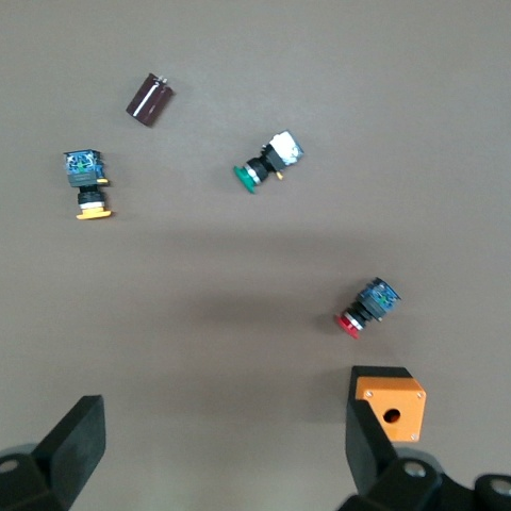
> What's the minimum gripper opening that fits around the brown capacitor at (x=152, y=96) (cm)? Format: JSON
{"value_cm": 3.1}
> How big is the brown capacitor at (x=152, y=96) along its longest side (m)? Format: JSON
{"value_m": 0.053}
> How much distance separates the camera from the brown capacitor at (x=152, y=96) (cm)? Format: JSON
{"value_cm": 45.7}
